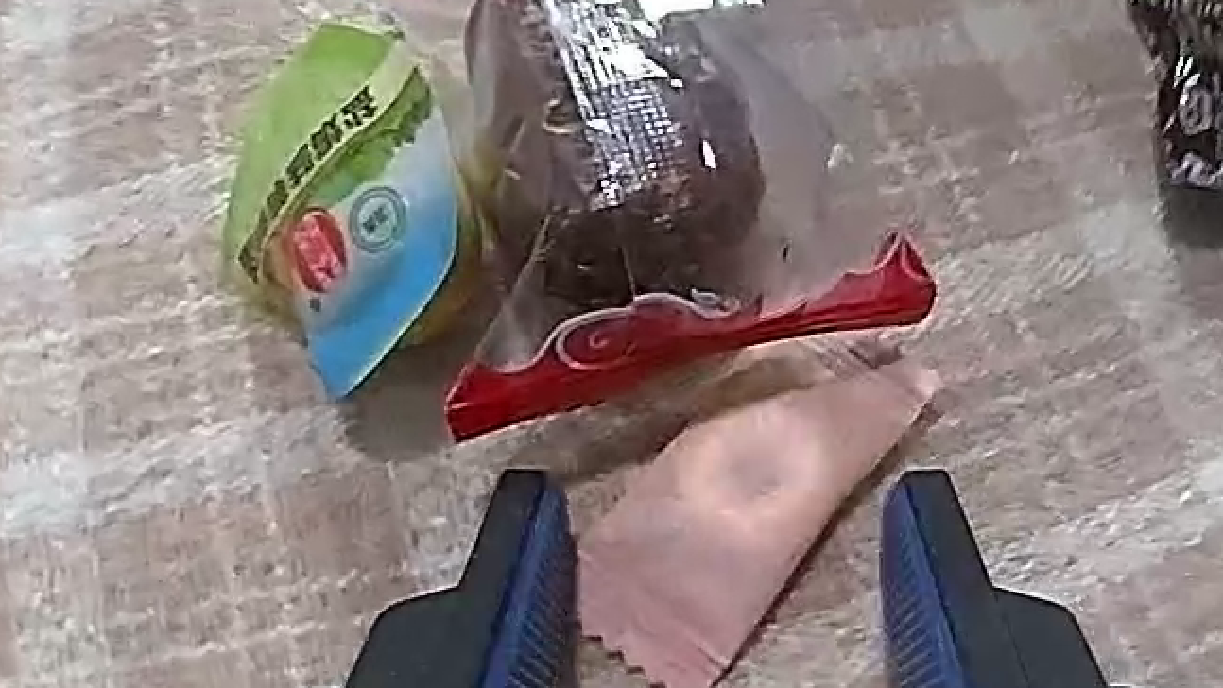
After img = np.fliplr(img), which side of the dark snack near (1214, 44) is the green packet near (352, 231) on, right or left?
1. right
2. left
1
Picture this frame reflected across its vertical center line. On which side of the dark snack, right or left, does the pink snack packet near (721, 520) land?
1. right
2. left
1
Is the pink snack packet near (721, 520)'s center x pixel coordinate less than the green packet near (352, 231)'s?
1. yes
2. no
2
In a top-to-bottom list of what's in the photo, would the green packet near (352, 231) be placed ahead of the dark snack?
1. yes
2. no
2
